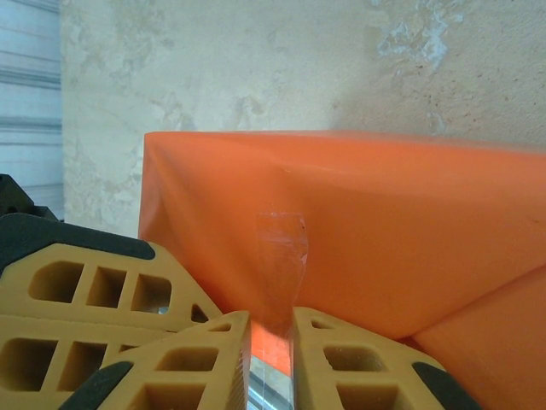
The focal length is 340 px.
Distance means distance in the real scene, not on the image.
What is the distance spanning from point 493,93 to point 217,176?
166mm

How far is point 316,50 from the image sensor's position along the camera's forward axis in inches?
9.59

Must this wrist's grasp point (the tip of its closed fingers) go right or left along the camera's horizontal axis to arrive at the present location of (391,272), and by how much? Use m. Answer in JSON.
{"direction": "right", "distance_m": 0.025}

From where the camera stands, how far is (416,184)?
6.5 cm

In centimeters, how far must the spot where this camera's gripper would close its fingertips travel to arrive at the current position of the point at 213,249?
3.0

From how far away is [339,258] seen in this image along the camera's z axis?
79 mm

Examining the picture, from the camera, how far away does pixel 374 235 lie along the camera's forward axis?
7.2 cm

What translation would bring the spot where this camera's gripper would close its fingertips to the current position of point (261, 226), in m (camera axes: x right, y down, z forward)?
(-0.003, -0.027, 0.000)

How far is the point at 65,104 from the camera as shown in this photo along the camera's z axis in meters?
0.522

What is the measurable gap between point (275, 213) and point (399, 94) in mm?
162

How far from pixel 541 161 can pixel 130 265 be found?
9.7 centimetres

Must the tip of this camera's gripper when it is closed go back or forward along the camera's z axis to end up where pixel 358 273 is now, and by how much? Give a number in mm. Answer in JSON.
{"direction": "back", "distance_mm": 18}

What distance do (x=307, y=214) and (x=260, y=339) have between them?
0.044 meters

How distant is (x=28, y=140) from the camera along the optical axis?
54.9 centimetres

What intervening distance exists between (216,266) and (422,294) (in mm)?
63

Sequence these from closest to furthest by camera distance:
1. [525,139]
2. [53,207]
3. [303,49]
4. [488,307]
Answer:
[488,307] < [525,139] < [303,49] < [53,207]

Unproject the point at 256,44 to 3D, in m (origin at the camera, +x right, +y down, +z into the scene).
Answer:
(-0.012, -0.130, 0.276)

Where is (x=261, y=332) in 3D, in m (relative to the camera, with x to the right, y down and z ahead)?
(-0.003, 0.039, 0.100)

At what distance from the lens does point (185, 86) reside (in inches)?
13.30

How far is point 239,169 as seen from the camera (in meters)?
0.098

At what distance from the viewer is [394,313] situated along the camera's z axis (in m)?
0.072

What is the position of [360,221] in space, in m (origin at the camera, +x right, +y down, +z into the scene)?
(0.020, 0.004, 0.074)

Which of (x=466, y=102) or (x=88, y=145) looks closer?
(x=466, y=102)

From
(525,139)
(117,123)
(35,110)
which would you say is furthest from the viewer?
(35,110)

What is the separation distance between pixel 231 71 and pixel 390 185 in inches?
10.29

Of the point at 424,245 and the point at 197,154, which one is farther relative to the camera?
the point at 197,154

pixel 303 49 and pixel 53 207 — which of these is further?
pixel 53 207
